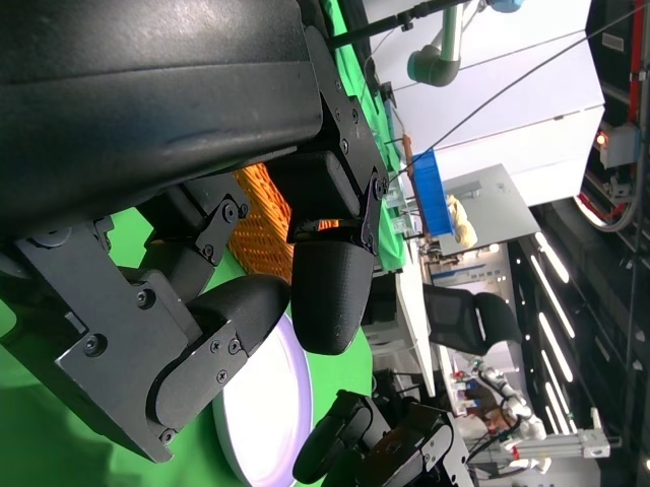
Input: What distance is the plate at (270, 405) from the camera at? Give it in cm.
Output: Maybe 45.3 centimeters.
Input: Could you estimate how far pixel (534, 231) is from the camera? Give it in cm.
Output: The camera is 142.0 centimeters from pixel (534, 231).
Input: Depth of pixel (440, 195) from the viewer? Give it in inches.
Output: That's 45.8 inches.
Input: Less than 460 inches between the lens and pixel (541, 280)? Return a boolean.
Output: true
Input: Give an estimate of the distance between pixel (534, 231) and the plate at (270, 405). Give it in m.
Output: I get 1.273 meters.
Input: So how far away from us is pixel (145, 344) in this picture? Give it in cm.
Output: That's 8.1 centimeters.
